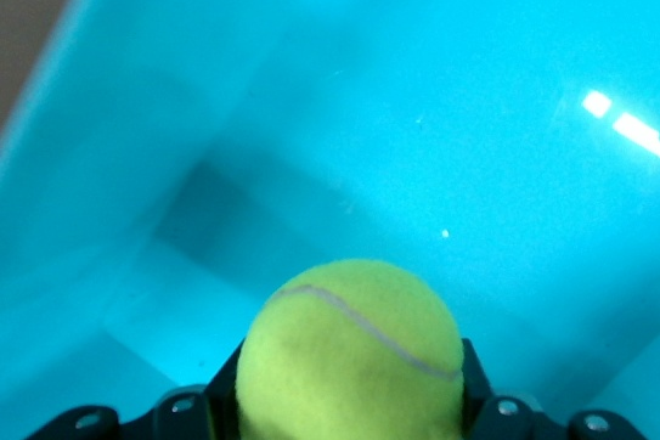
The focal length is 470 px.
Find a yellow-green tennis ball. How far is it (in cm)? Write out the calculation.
Location: (349, 388)
Opposite edges: (237, 369), (461, 369)
Size in the image = 461 − 237 = 224 px
Actual size ≈ 6.1 cm
Distance from the camera = focal length × actual size / size in the image = 470 × 6.1 / 224 = 12.8 cm
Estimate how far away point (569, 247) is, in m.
0.216
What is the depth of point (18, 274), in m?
0.157
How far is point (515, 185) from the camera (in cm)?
21.2
